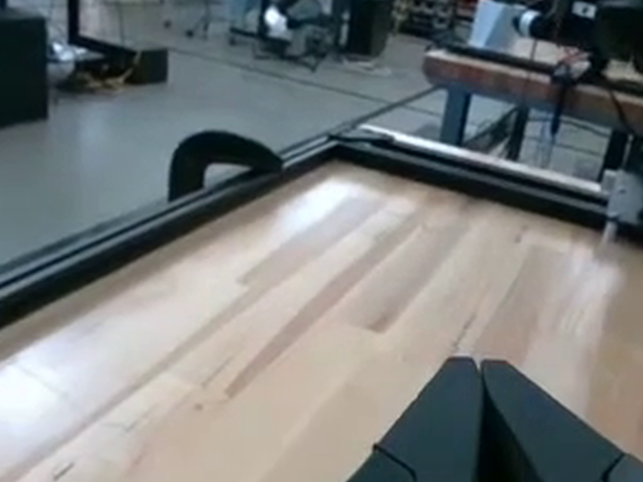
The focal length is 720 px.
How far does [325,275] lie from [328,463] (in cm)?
21.0

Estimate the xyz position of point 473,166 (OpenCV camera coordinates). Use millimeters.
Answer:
(176, -85, 809)

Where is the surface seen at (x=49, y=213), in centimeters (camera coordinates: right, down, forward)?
(-97.6, -9.6, 277.3)

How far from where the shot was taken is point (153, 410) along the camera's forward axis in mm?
371

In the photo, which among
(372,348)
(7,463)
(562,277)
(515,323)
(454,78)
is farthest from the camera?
(454,78)

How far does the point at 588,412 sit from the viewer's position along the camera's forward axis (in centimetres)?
40.6

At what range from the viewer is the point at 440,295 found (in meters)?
0.528

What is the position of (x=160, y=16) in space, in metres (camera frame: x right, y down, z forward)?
(-1.066, -1.512, 5.102)

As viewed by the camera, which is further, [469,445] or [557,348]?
[557,348]

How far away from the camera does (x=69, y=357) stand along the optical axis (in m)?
0.408

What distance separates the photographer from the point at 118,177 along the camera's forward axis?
3200mm

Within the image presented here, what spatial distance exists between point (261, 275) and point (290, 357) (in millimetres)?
109

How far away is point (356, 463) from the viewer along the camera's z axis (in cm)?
34.8

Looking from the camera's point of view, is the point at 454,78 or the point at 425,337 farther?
the point at 454,78

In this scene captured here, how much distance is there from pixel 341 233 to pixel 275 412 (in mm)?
260

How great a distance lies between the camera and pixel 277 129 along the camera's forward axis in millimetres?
4069

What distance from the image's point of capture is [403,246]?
608 millimetres

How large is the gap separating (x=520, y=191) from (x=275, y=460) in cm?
49.1

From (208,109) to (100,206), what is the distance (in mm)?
1649

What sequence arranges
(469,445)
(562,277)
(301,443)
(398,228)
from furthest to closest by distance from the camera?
1. (398,228)
2. (562,277)
3. (301,443)
4. (469,445)

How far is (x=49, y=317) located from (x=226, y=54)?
516.3 centimetres

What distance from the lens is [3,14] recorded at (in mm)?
3489

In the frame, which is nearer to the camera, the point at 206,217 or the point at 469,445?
the point at 469,445
